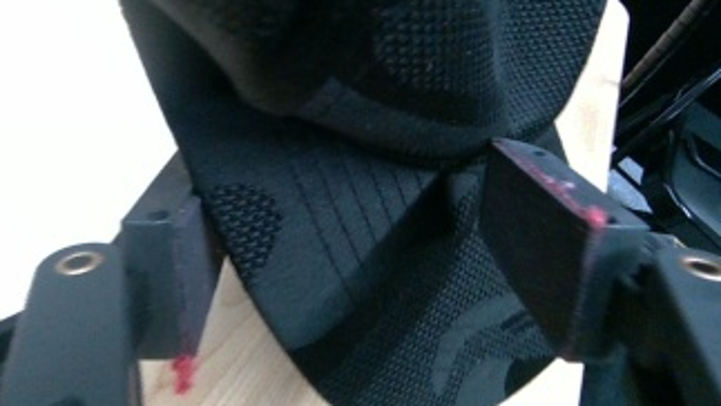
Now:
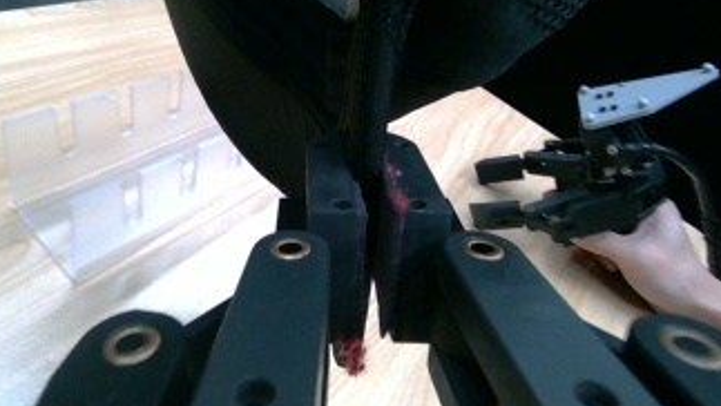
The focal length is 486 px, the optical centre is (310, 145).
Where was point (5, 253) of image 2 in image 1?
out of view
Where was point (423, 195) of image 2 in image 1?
on the gripper
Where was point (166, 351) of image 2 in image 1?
on the gripper
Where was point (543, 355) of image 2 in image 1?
on the gripper
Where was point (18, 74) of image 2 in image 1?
out of view
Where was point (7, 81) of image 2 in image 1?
out of view
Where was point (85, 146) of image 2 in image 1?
out of view
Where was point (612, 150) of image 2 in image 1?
out of view
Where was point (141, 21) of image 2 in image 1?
out of view
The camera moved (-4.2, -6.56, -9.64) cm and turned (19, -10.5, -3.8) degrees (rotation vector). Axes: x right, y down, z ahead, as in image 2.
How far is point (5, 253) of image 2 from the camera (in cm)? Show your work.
In image 1: out of view, so can't triangulate
Estimated depth ~ 26.7 cm
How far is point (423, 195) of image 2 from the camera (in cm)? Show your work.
In image 1: it moves with the camera, so can't triangulate
Estimated depth ~ 8.3 cm
